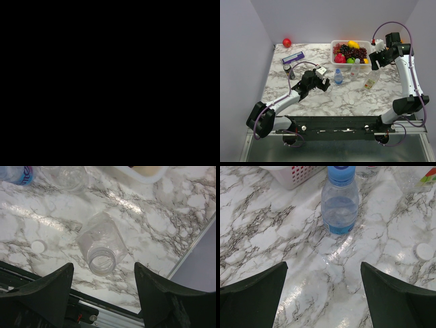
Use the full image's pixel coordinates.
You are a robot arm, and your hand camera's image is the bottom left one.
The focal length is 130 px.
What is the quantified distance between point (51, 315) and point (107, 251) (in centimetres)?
11.4

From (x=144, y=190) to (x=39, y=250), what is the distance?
34.9cm

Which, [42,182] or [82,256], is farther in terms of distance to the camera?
[82,256]

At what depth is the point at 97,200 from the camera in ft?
1.197

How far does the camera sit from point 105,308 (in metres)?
0.500

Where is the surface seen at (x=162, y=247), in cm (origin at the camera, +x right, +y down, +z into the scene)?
(17.0, -0.2, 42.3)

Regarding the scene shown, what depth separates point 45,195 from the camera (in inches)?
13.90

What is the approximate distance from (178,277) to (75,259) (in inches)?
14.44

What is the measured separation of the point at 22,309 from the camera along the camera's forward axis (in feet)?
0.202

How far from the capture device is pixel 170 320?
0.067 meters

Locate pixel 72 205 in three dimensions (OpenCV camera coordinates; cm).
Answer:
(-10.2, -11.7, 36.5)

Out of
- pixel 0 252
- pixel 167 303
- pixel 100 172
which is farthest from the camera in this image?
pixel 0 252

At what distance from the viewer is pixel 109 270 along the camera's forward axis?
7.39 inches

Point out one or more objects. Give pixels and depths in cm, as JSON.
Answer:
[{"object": "loose white cap", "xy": [38, 246], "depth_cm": 39.0}, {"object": "yellow-green-labelled bottle", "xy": [101, 250], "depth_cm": 18.8}]

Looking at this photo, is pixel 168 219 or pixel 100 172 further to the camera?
pixel 168 219

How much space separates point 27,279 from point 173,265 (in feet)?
1.629

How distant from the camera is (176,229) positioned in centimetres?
40.6

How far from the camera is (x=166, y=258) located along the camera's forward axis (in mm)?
438
